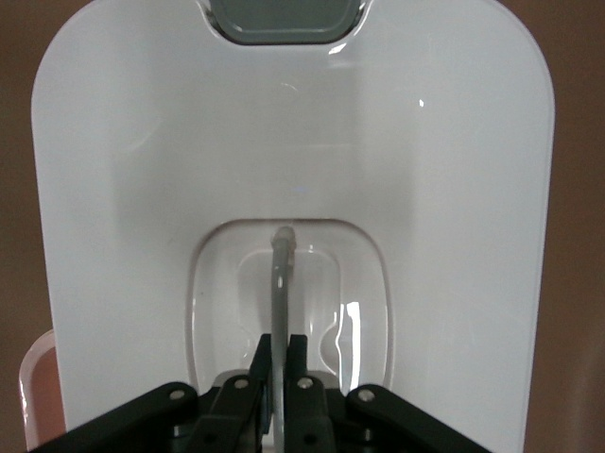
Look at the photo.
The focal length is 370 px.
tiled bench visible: 0
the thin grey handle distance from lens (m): 0.159
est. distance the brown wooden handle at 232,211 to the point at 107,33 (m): Not in this picture
